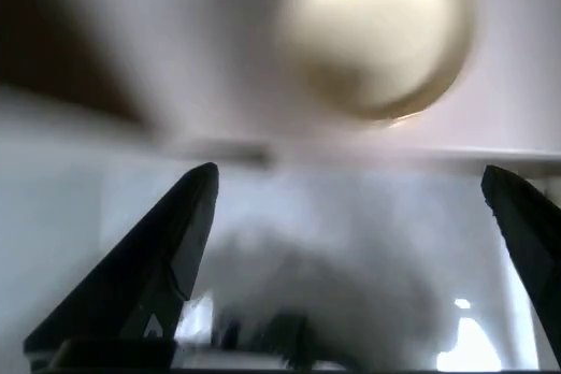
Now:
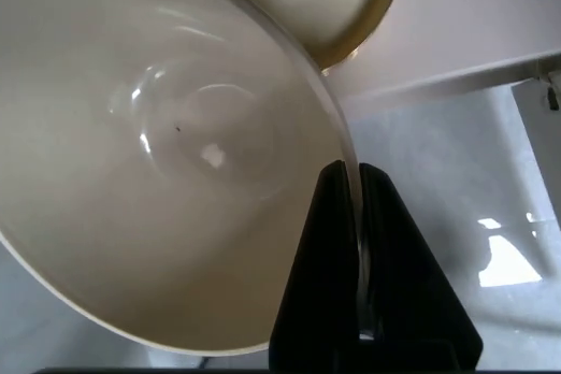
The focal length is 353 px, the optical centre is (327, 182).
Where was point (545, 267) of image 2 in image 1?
[511, 359]
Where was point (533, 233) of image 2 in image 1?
[506, 322]
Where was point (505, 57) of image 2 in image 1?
[522, 148]
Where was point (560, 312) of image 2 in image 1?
out of view
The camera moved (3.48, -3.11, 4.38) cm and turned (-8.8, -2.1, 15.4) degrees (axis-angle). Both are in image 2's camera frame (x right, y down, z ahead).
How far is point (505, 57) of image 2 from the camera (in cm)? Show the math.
In image 1: (522, 148)
Lens distortion: small
Corrected for the turn = (522, 148) rotated by (8.8, 2.1, -15.4) degrees = (523, 35)
Shift in y = 35 - 57 = -22 px
Pixels from centre = 35 - 182 = -147 px
Depth = (focal length · move down - pixels from centre · move ahead) / shift = (353 · (-3.11) - (-147) · 4.38) / (-22) = (-1097.83 - (-643.86)) / (-22) = -453.97 / (-22) = 20.6 cm
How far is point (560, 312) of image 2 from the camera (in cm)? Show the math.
In image 1: out of view, so can't triangulate
Estimated depth ≈ 66.9 cm
